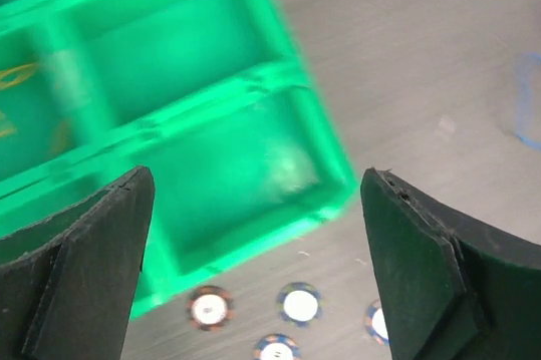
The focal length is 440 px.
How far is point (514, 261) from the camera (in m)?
0.067
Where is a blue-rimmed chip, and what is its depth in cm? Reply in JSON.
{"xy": [370, 326], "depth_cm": 41.6}
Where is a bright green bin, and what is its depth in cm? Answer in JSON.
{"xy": [72, 51], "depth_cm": 32.8}
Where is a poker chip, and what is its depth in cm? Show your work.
Location: (299, 307)
Edges: (277, 304), (320, 304)
Apparent size = 320 - 277 = 43 px
Real size ≈ 4.1 cm
Distance from the camera = focal length · real size / apparent size = 440 · 4.1 / 43 = 42.0 cm
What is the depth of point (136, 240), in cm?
12.7
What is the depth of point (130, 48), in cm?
40.9
